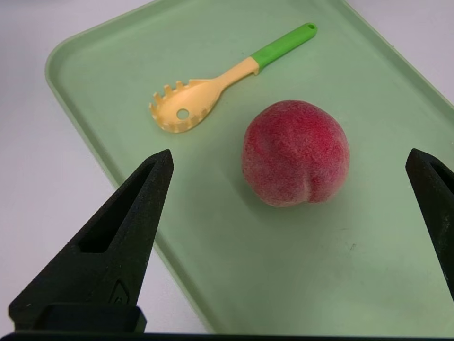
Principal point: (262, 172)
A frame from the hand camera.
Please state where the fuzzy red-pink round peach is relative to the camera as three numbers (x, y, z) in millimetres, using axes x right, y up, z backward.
(19, 11, -172)
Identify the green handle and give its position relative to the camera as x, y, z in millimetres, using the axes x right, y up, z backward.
(9, 106, -267)
